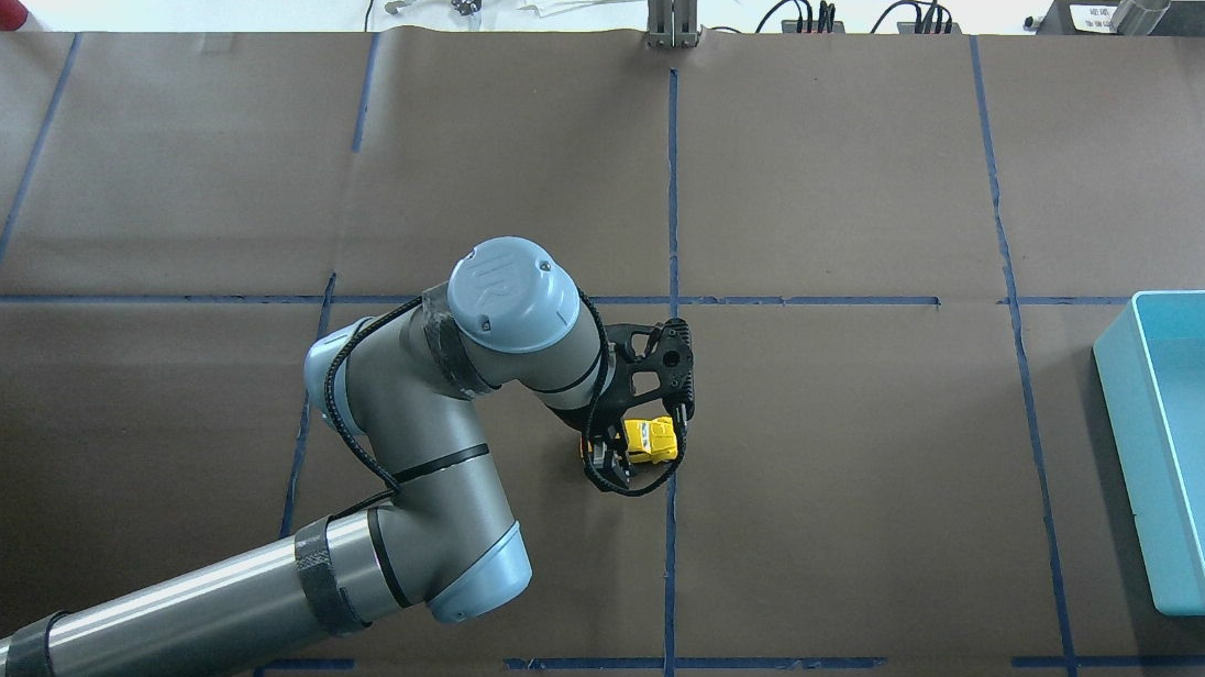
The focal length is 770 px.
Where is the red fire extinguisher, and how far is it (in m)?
(0, 13), 1.141 m
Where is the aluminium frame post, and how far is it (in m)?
(672, 22), 0.990 m
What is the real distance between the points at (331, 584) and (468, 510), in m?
0.097
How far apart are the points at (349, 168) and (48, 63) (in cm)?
45.9
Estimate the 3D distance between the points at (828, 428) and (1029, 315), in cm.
28.0
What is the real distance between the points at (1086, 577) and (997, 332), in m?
0.283
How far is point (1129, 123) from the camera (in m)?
0.991
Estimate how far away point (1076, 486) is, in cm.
82.3
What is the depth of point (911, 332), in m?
0.889
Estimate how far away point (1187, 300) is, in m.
0.807
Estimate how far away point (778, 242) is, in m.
0.929
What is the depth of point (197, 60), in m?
1.023
